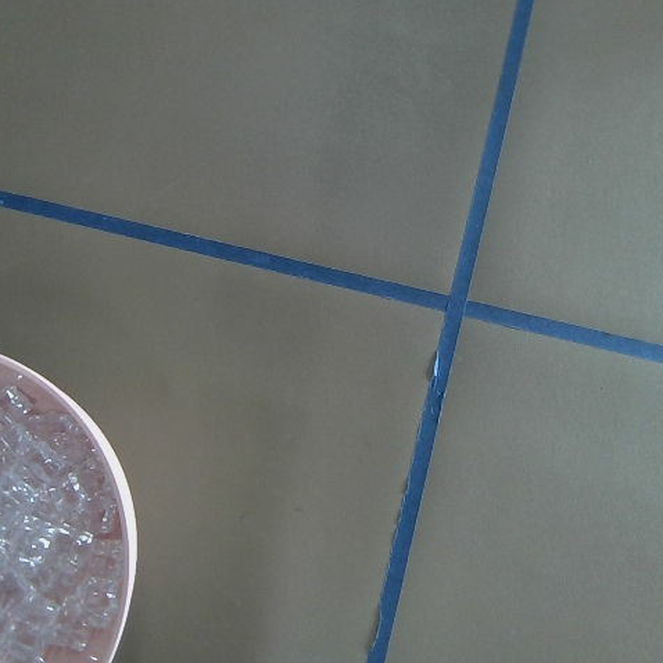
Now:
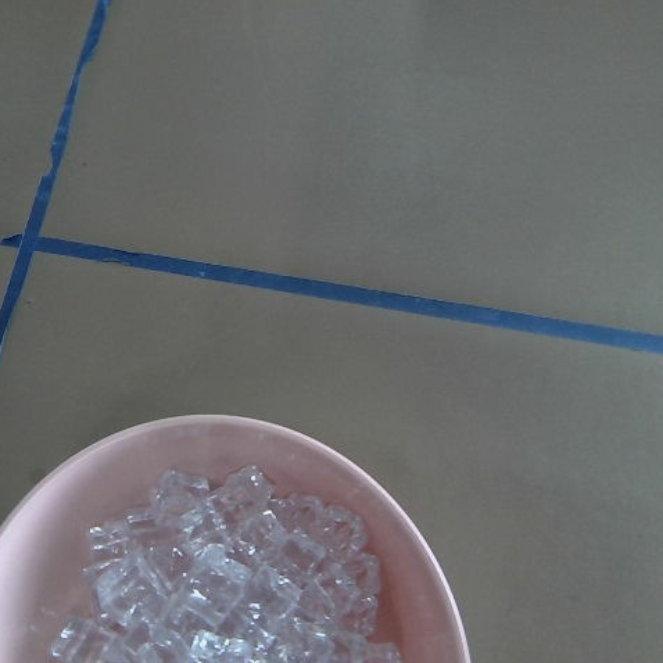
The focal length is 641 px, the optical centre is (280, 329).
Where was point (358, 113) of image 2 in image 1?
[163, 51]
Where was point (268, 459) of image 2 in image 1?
[23, 382]
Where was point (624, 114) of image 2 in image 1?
[412, 71]
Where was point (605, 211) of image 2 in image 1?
[379, 166]
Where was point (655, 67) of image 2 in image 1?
[449, 25]
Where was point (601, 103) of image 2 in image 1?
[392, 59]
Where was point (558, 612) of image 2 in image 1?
[283, 521]
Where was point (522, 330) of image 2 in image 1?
[287, 274]
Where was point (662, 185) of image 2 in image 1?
[434, 144]
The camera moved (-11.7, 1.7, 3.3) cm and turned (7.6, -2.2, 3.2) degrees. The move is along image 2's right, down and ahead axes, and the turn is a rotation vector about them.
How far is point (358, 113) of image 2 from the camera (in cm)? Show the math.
Match in image 1: (163, 51)
Lens distortion: small
With the camera's turn undone = (163, 51) rotated by (-7.6, 2.2, -3.2) degrees = (181, 154)
Disparity in x = 181 - 358 = -177 px
Pixels from centre = 181 - 280 = -99 px
Depth = (focal length * move right - pixels from centre * move ahead) / disparity = (641 * (-11.7) - (-99) * 3.3) / (-177) = (-7499.7 - (-326.7)) / (-177) = -7173 / (-177) = 40.5 cm
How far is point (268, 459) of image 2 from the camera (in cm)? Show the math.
Match in image 1: (23, 382)
Lens distortion: small
With the camera's turn undone = (23, 382) rotated by (-7.6, 2.2, -3.2) degrees = (52, 481)
Disparity in x = 52 - 268 = -216 px
Pixels from centre = 52 - 280 = -228 px
Depth = (focal length * move right - pixels from centre * move ahead) / disparity = (641 * (-11.7) - (-228) * 3.3) / (-216) = (-7499.7 - (-752.4)) / (-216) = -6747.3 / (-216) = 31.2 cm
